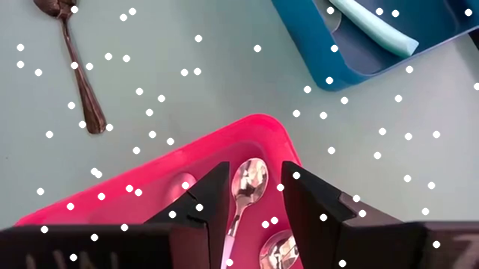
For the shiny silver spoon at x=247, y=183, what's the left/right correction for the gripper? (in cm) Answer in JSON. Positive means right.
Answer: {"right_cm": -0.3}
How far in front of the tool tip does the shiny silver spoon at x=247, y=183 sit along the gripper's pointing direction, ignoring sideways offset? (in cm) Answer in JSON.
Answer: {"estimate_cm": 8.9}
